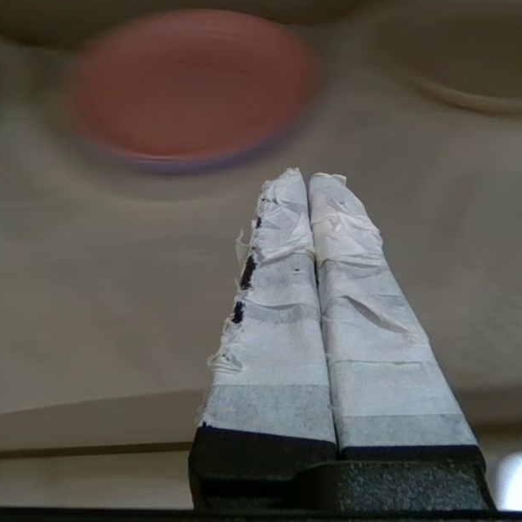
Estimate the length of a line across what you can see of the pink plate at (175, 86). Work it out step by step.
True size ≈ 19.5 cm
Edges: (71, 86), (313, 86)
Apparent size = 313 − 71 = 242 px
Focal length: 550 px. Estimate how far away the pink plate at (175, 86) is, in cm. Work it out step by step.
Distance from the camera = focal length × true size ÷ apparent size = 550 × 19.5 ÷ 242 = 44.3 cm
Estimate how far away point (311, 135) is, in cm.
42.2
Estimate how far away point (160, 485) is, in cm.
69.8
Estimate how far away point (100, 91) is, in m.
0.45
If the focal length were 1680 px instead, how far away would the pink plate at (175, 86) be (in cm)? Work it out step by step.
Distance from the camera = focal length × true size ÷ apparent size = 1680 × 19.5 ÷ 242 = 135.4 cm
